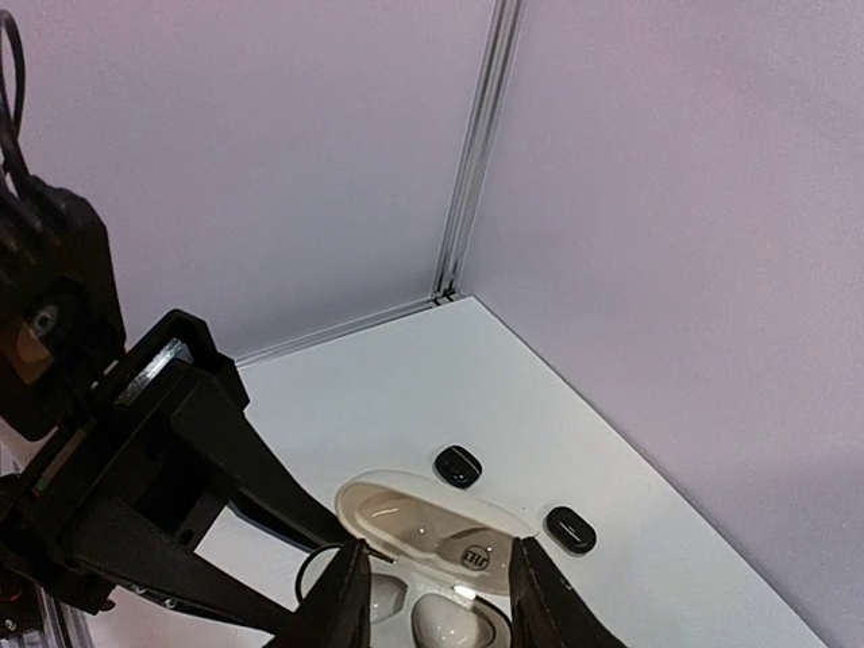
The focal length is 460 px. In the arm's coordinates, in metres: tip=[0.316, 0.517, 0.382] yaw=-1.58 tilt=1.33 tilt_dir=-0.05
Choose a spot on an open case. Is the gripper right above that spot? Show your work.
Open case: at (432, 520)
Where the gripper would land: (426, 588)
Error right in the image ~ 0.000 m
Error up in the image ~ 0.015 m
Image right, in the arm's axes = (cos(yaw), sin(yaw)) = (cos(-1.58), sin(-1.58)) = (-0.009, -1.000)
Image up, in the arm's axes = (-sin(yaw), cos(yaw)) = (1.000, -0.009)
Move = error right * image right + error up * image up = 0.000 * (-0.009, -1.000) + 0.015 * (1.000, -0.009) = (0.015, 0.000) m
Target = tip + move = (0.316, 0.517) + (0.015, 0.000) = (0.331, 0.517) m
Length of the move = sqrt(0.015**2 + 0.000**2) = 0.015 m
Lined up (within 0.02 m)? 0.015 < 0.02, so yes
